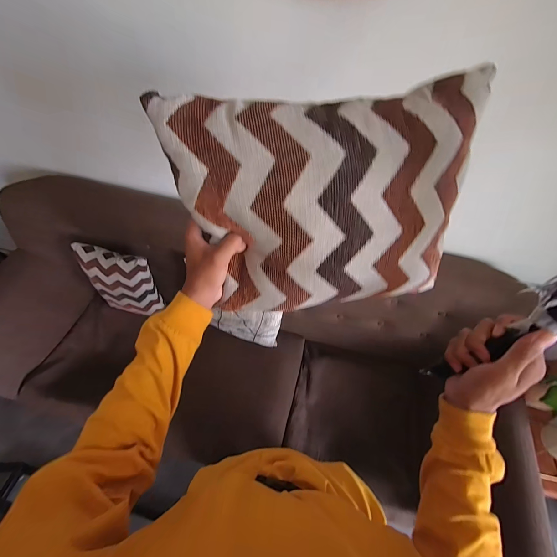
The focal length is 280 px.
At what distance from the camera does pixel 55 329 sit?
1.17 meters

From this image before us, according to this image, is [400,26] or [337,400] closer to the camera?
[400,26]

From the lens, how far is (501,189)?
892mm

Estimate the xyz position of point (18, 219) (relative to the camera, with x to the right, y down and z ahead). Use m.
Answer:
(-0.934, -0.212, 1.012)

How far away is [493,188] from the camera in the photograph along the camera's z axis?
90.8cm

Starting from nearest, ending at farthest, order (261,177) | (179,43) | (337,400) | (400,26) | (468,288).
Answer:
(261,177) < (400,26) < (179,43) < (468,288) < (337,400)

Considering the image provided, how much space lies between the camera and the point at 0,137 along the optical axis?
50.72 inches

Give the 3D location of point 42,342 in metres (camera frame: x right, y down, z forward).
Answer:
(-0.959, 0.260, 1.144)

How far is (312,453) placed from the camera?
979 mm

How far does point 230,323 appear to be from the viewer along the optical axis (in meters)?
1.06

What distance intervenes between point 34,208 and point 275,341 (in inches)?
40.01

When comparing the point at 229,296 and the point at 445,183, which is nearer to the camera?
the point at 445,183

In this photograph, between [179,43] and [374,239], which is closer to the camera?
[374,239]

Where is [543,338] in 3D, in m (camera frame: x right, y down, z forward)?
(0.255, 0.058, 0.271)

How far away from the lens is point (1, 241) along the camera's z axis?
1.45 metres

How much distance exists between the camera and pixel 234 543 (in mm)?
270

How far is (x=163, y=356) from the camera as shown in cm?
34.4

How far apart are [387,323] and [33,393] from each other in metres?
1.38

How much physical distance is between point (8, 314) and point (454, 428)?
1429mm

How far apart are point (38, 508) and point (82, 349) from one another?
1116mm

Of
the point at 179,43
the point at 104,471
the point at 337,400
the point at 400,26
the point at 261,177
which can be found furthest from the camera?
the point at 337,400

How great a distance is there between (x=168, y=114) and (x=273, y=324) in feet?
2.70

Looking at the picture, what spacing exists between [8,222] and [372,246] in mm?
1279
